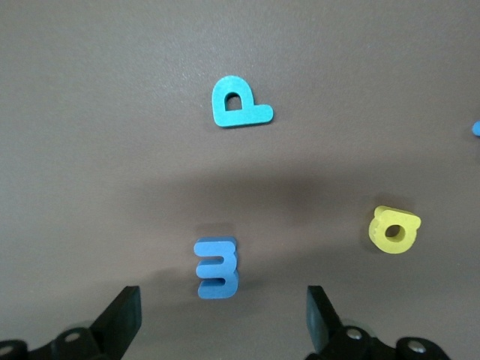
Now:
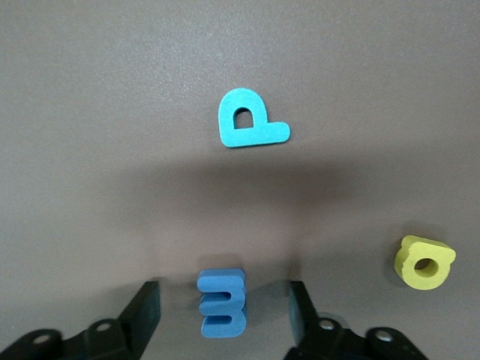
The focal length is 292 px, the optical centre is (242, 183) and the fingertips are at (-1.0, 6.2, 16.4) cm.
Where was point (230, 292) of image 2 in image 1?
[223, 256]
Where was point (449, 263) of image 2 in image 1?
[415, 229]
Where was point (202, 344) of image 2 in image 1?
[199, 306]
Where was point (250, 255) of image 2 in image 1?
[240, 223]
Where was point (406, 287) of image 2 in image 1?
[380, 252]
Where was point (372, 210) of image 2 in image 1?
[348, 183]
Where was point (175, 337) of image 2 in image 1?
[175, 300]
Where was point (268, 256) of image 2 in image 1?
[257, 224]
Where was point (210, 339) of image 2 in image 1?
[206, 300]
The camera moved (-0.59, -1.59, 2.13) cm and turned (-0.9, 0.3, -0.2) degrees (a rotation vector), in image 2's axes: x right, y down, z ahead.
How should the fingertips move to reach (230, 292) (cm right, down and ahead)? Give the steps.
Match in image 1: (223, 256)
Lens distortion: small
With the camera's turn undone = (223, 256) rotated by (0.9, -0.3, 0.2) degrees = (221, 251)
Shift in y = 251 - 292 = -41 px
Pixels from centre = 251 - 183 = 68 px
Depth = (focal length * move down - pixels from centre * move ahead) / shift = (292 * (-1.59) - 68 * 2.13) / (-41) = (-464.28 - 144.84) / (-41) = -609.12 / (-41) = 14.9 cm
Right of the camera = (x - centre x) * depth / focal length = (230 - 242) * 14.9 / 292 = -0.6 cm
Down from the camera = (y - centre y) * depth / focal length = (292 - 183) * 14.9 / 292 = 5.6 cm
Offset = (right, down, depth) - fingertips = (-0.6, 5.6, 14.9) - (-1.0, 6.2, 16.4) = (0.4, -0.6, -1.5) cm
Is that point where the fingertips would close? yes
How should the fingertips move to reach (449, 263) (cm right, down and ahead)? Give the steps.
Match in image 1: (415, 229)
Lens distortion: small
With the camera's turn undone = (415, 229) rotated by (0.9, -0.3, 0.2) degrees = (412, 225)
Shift in y = 225 - 263 = -38 px
Pixels from centre = 225 - 183 = 42 px
Depth = (focal length * move down - pixels from centre * move ahead) / shift = (292 * (-1.59) - 42 * 2.13) / (-38) = (-464.28 - 89.46) / (-38) = -553.74 / (-38) = 14.6 cm
Right of the camera ~ 10.5 cm
Down from the camera ~ 4.1 cm
Offset = (right, down, depth) - fingertips = (10.5, 4.1, 14.6) - (-1.0, 6.2, 16.4) = (11.5, -2.1, -1.8) cm
Is that point where the fingertips would close? no
